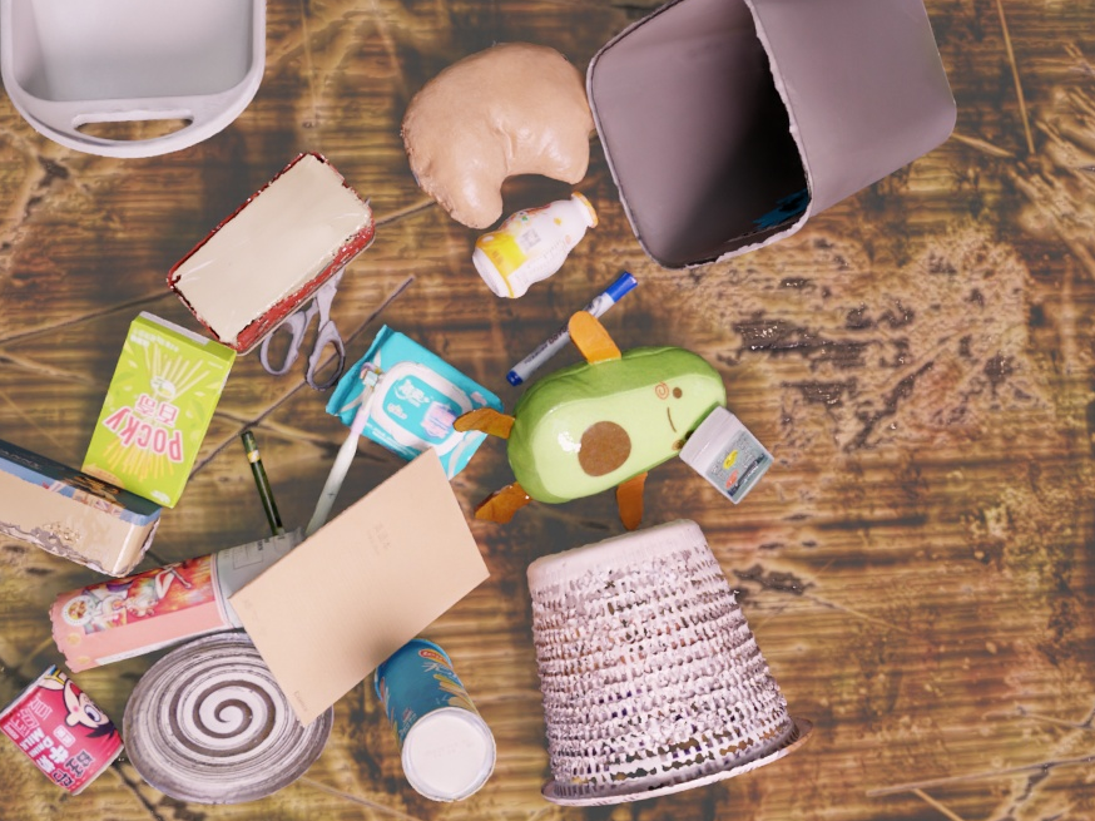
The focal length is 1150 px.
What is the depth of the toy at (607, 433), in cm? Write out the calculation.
Edges: (455, 421), (704, 419)
True span parallel to the image plane ≈ 21.2 cm
Span in the image = √((704 − 455)² + (421 − 419)²) = 249 px
Distance = focal length × true span ÷ span in the image = 1150 × 21.2 ÷ 249 = 97.9 cm
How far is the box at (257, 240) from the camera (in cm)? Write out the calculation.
Edges: (197, 321), (350, 186)
True span parallel to the image plane ≈ 17.1 cm
Span in the image = √((350 − 197)² + (321 − 186)²) = 204 px
Distance = focal length × true span ÷ span in the image = 1150 × 17.1 ÷ 204 = 96.4 cm
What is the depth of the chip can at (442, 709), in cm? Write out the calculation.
Edges: (393, 653), (473, 794)
True span parallel to the image plane ≈ 13.1 cm
Span in the image = √((473 − 393)² + (794 − 653)²) = 162 px
Distance = focal length × true span ÷ span in the image = 1150 × 13.1 ÷ 162 = 93.0 cm
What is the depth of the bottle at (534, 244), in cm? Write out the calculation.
Edges: (481, 278), (591, 203)
True span parallel to the image plane ≈ 11.6 cm
Span in the image = √((591 − 481)² + (278 − 203)²) = 133 px
Distance = focal length × true span ÷ span in the image = 1150 × 11.6 ÷ 133 = 100.3 cm
